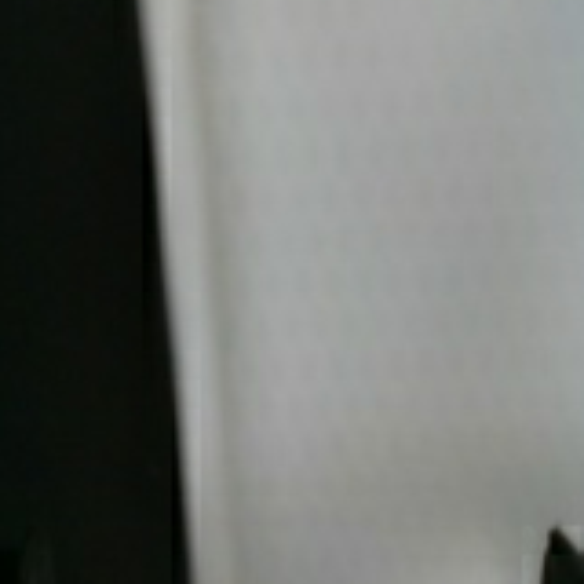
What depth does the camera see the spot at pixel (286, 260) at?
143 millimeters
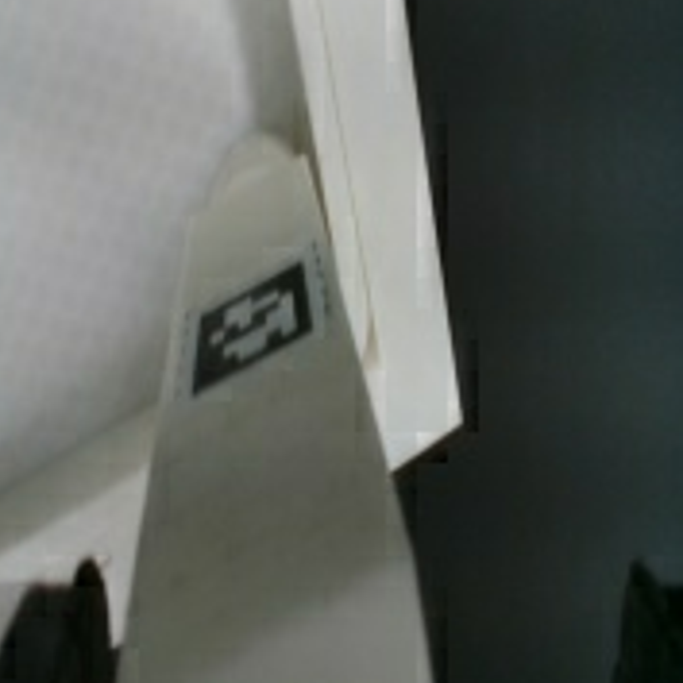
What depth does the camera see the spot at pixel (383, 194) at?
162 millimeters
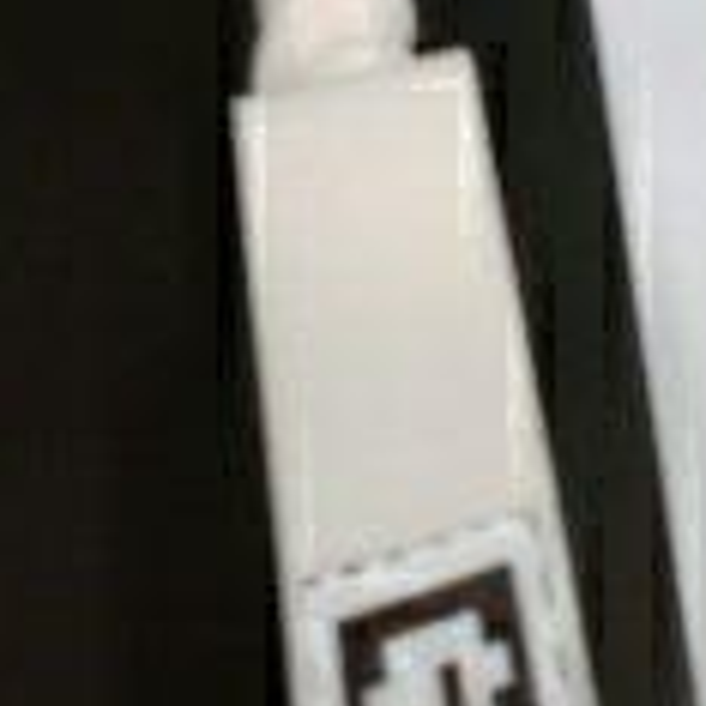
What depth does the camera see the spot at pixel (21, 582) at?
135 millimeters
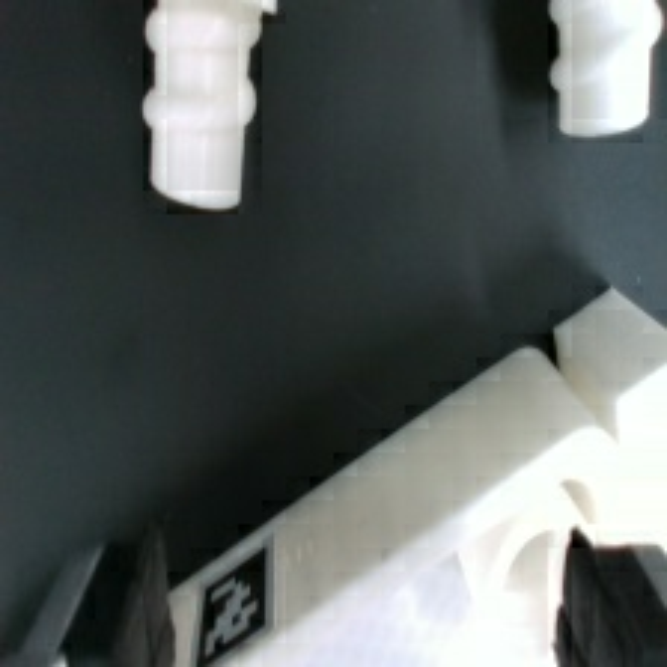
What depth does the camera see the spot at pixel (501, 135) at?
135 millimeters
